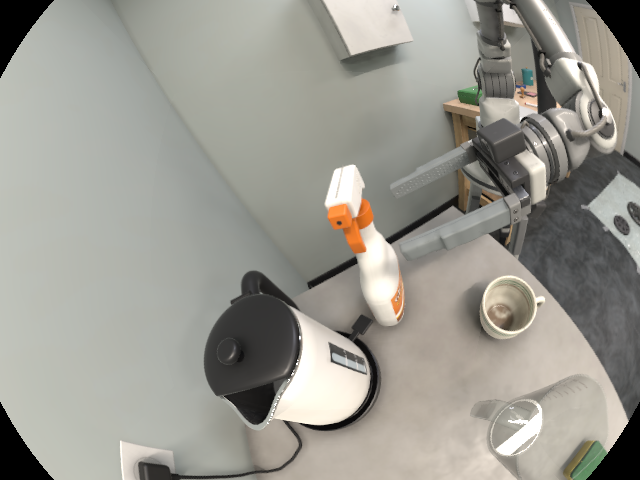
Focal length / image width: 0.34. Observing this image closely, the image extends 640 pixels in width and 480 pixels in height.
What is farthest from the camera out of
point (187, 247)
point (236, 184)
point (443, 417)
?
point (236, 184)

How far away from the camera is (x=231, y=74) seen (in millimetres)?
693

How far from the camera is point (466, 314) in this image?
29.0cm

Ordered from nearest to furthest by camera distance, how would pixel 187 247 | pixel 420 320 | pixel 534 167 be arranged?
1. pixel 534 167
2. pixel 420 320
3. pixel 187 247

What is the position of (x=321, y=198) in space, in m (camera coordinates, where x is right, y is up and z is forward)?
(0.008, 0.234, 1.203)

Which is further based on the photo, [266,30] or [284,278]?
[284,278]

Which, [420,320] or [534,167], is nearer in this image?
[534,167]

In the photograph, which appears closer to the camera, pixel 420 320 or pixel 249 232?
pixel 420 320

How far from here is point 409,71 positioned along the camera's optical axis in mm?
858

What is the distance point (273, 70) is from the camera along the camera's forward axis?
28.98 inches

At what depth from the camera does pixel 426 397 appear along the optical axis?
0.766ft

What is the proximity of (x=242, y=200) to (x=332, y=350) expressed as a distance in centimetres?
101.8

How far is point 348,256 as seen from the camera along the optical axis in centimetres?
154.0

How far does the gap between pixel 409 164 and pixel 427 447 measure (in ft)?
4.465

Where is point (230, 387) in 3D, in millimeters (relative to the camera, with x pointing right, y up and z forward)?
(-79, -130, 147)

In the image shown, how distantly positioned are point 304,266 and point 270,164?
2.430ft

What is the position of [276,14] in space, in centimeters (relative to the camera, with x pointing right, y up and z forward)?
(-19.1, 99.1, 56.1)

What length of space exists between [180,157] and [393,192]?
2.419 ft

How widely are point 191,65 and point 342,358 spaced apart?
1.135 meters

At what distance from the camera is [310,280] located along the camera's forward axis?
157.7 cm

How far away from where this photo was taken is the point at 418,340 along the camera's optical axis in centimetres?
30.2

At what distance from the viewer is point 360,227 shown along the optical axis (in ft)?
0.753

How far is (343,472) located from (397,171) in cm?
137.2
